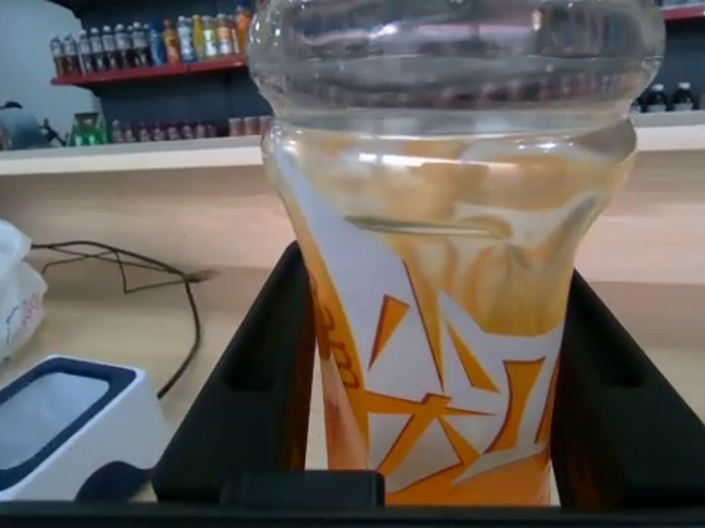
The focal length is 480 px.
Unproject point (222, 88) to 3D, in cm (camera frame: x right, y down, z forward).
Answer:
(-55.7, -75.5, 211.9)

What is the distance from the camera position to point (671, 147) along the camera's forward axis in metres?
0.367

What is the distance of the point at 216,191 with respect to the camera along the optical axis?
65.9 centimetres

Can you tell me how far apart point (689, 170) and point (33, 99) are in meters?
3.181

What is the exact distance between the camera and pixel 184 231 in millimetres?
702

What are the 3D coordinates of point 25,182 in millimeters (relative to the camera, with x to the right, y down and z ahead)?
(-501, -125, 773)

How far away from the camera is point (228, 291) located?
60.8 cm

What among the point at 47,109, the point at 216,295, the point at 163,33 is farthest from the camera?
the point at 47,109

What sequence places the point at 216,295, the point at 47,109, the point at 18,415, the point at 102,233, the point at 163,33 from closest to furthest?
the point at 18,415
the point at 216,295
the point at 102,233
the point at 163,33
the point at 47,109

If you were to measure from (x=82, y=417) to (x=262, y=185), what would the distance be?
1.301 feet

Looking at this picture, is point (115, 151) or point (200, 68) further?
point (200, 68)

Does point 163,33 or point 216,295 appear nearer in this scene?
point 216,295

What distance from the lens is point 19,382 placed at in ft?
1.058

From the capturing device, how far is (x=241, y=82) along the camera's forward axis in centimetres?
208.9

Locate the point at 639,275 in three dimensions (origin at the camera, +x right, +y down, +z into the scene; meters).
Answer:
(0.302, 0.012, 0.489)

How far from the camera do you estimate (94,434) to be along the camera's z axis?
277 mm

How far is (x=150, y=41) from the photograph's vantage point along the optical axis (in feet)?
6.531

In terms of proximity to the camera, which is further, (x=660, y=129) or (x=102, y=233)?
(x=102, y=233)

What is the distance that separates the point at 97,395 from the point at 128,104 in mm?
2282

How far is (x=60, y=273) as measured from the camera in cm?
72.4

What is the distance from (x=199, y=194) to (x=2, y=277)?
0.246 m

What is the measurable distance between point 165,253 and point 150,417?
45.1 centimetres

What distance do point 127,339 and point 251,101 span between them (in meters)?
1.790
